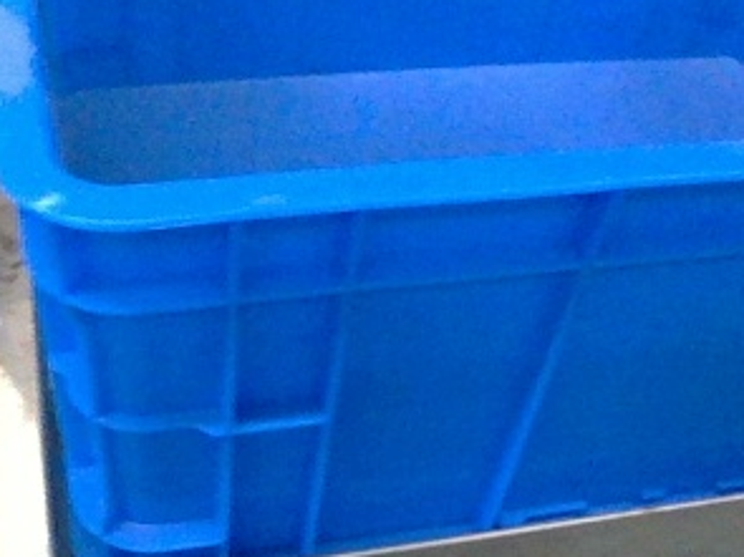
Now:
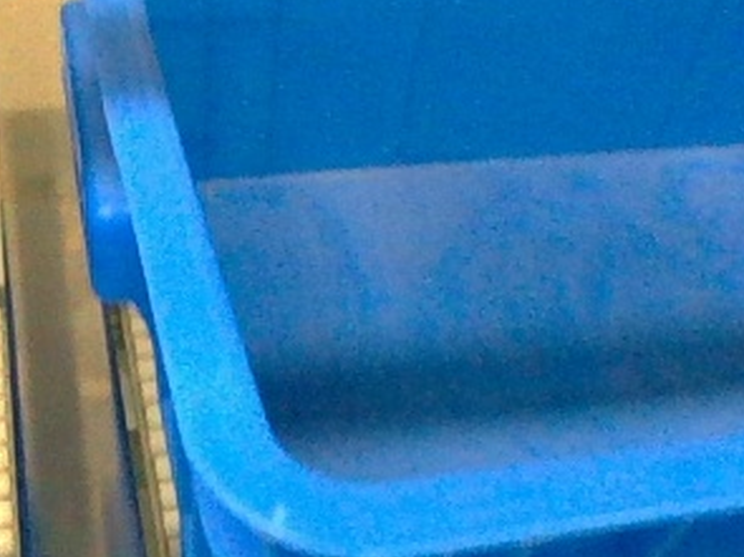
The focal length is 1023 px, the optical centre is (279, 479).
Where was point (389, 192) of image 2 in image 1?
[288, 96]
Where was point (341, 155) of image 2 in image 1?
[246, 63]
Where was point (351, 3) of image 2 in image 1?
out of view
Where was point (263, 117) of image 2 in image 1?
[172, 25]
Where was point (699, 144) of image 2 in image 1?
[575, 59]
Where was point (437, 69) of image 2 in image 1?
out of view
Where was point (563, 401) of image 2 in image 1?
hidden
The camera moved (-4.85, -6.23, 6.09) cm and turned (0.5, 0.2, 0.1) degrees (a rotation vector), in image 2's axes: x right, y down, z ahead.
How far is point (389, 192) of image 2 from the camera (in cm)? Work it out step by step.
Same point in image 1: (288, 96)
Lens distortion: small
Corrected for the turn = (288, 96) rotated by (-0.5, -0.2, -0.1) degrees = (284, 106)
Disparity in x = 284 − 389 = -105 px
Pixels from centre = 284 − 279 = 5 px
Depth = (focal length × move right − pixels from centre × move ahead) / disparity = (1023 × (-4.85) − 5 × 6.09) / (-105) = (-4961.55 − 30.45) / (-105) = -4992 / (-105) = 47.5 cm
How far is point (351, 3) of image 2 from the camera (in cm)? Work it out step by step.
Same point in image 1: out of view, so can't triangulate
Depth by eye ≈ 40.8 cm
